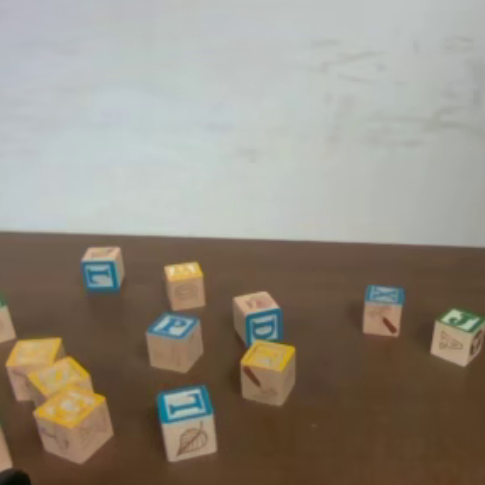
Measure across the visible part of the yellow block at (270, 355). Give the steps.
Physical span ≈ 2.9 cm
Edge pixels: (248, 352), (289, 359)
Apparent span = √((289 - 248)² + (359 - 352)²) = 42 px
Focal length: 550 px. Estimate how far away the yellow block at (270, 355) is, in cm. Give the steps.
Distance = focal length × physical span / apparent span = 550 × 2.9 / 42 = 38.0 cm
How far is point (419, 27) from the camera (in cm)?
51.9
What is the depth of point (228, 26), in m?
0.526
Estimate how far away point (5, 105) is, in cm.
57.1
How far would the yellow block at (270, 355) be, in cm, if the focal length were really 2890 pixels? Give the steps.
Distance = focal length × physical span / apparent span = 2890 × 2.9 / 42 = 199.5 cm
